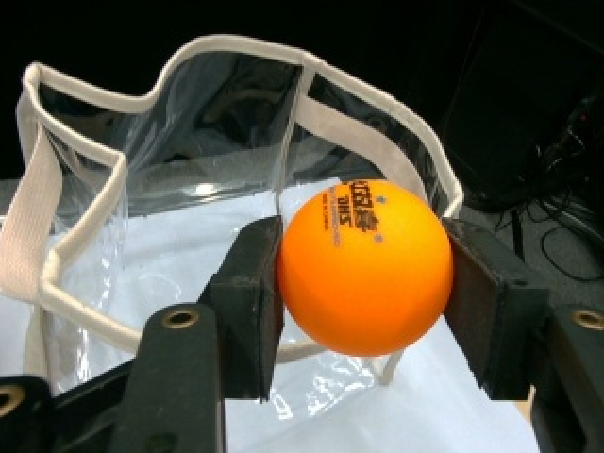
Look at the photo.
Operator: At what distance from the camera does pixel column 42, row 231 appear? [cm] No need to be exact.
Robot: Depth: 24 centimetres.
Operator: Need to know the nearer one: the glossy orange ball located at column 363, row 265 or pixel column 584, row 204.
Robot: The glossy orange ball located at column 363, row 265, it seems.
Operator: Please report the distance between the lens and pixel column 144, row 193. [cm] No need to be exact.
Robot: 39 centimetres from the camera.
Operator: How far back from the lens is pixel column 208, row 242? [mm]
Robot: The depth is 439 millimetres.
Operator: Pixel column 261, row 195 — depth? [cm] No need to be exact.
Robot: About 50 centimetres.
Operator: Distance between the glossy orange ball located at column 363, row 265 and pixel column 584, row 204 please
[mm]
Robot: 2067 millimetres or so.
